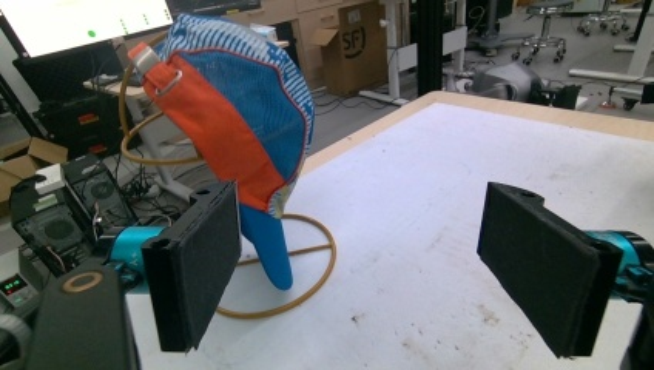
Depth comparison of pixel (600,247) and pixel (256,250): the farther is pixel (256,250).
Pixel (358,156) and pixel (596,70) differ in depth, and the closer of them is pixel (358,156).
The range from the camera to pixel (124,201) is 150cm.
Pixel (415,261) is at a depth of 35cm.
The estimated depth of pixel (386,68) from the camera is 278cm.
